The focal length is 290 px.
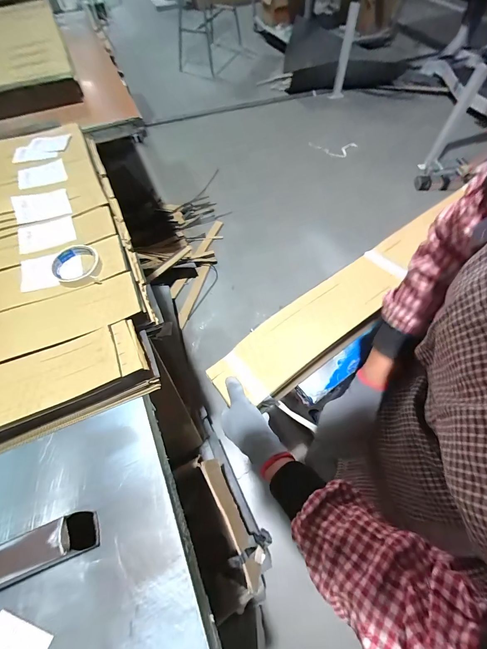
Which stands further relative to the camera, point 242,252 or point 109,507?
point 242,252

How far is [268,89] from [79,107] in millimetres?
1732

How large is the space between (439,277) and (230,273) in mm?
1403

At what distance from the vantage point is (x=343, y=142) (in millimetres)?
2021

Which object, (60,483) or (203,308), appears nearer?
(60,483)

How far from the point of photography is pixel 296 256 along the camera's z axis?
2206 millimetres

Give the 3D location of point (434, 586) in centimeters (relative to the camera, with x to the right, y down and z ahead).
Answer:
(13.5, 18.5, 20.3)

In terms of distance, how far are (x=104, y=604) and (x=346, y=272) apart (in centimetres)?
59.8

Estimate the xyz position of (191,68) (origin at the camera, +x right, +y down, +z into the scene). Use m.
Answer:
(-0.373, -1.848, 2.083)

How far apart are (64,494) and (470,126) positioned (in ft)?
9.054

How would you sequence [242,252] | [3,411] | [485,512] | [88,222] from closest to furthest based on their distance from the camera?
[485,512] → [3,411] → [88,222] → [242,252]

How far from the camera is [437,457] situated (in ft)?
1.037

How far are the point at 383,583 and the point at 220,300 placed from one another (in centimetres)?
140.6

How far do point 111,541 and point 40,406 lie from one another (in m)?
0.210

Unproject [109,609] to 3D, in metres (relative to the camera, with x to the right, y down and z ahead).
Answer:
(-0.168, 0.358, 0.362)

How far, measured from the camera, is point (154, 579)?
374 mm

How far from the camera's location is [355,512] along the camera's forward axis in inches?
10.96

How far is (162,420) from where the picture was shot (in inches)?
29.48

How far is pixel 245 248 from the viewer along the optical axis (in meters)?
1.876

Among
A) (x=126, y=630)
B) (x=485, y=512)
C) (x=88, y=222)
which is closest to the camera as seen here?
(x=485, y=512)

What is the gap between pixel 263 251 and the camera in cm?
205.8

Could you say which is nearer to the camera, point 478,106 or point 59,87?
point 59,87

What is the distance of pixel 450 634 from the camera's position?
0.608ft
